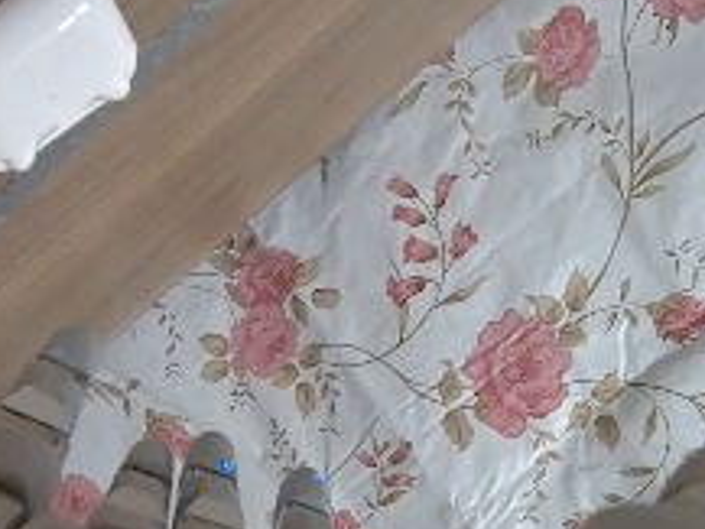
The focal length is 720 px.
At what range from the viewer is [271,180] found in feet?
1.648

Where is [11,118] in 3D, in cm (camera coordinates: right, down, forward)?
(-9.9, -3.8, 21.2)

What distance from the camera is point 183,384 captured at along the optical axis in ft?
1.864

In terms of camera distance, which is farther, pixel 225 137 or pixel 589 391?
pixel 589 391

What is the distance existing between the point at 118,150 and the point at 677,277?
40.1 centimetres

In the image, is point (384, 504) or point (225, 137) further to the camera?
point (384, 504)

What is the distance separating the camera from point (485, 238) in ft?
1.808

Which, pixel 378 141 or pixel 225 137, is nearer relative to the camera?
pixel 225 137

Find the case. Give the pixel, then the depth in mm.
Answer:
(27, 60), 209 mm

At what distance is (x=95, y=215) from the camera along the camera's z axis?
35.9 cm

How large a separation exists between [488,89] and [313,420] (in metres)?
0.261

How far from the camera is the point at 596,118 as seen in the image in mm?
547

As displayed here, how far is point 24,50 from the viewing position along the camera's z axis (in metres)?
0.207

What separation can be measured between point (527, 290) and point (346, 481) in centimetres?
19.4

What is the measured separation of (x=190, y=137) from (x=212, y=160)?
4.2 cm

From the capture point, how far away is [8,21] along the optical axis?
8.06 inches

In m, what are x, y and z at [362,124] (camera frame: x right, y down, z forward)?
(0.005, -0.091, 0.560)

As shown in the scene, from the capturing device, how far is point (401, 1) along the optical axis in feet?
1.367
